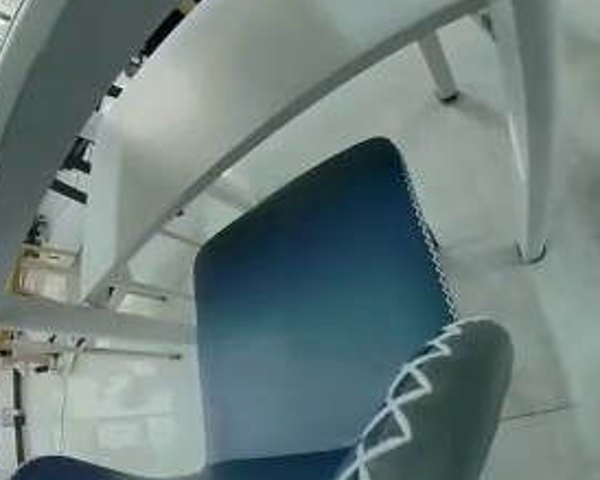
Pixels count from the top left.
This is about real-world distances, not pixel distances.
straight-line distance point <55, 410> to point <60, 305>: 2.64 m
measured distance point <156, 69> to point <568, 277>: 0.89 m
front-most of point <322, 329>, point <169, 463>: point <322, 329>
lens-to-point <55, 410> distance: 2.16 m
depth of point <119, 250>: 0.46 m
